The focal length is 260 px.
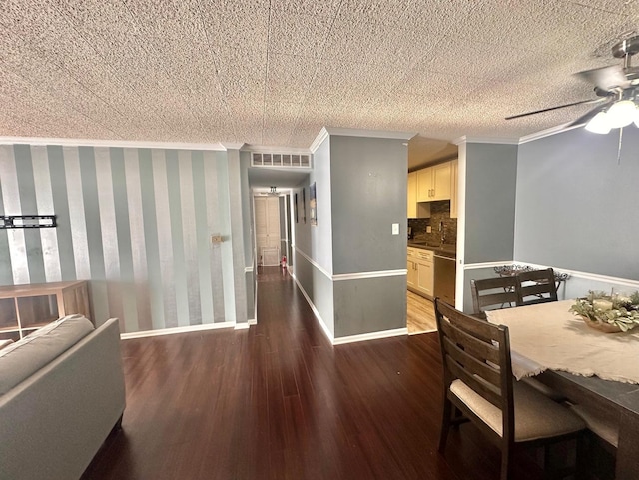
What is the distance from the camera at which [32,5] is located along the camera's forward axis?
3.61 ft

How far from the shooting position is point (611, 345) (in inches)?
50.4

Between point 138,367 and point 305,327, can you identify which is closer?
point 138,367

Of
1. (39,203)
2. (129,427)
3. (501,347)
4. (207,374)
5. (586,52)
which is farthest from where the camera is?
(39,203)

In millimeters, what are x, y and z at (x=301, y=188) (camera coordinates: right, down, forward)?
(-352, -979, 4883)

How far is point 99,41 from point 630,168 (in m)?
4.03

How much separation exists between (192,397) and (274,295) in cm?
279

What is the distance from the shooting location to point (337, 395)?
2045 mm

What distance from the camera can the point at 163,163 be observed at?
3.12 m

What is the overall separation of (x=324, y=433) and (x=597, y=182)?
3.35 meters

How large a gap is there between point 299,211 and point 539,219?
146 inches

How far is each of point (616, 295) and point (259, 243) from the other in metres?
7.13

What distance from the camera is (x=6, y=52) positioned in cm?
138

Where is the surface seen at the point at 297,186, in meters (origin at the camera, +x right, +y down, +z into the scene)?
(-0.46, -1.10, 5.28)

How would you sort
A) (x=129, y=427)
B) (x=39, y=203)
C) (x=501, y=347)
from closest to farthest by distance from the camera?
1. (x=501, y=347)
2. (x=129, y=427)
3. (x=39, y=203)

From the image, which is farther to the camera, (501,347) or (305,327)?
(305,327)

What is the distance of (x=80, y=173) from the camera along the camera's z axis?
2.96 m

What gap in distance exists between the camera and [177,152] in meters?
3.14

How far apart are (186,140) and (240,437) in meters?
2.96

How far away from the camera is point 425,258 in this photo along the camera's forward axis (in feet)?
14.1

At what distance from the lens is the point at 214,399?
6.62ft

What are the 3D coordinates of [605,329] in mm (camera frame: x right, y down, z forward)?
(1570, 491, 1408)

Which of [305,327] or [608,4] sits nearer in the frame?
[608,4]
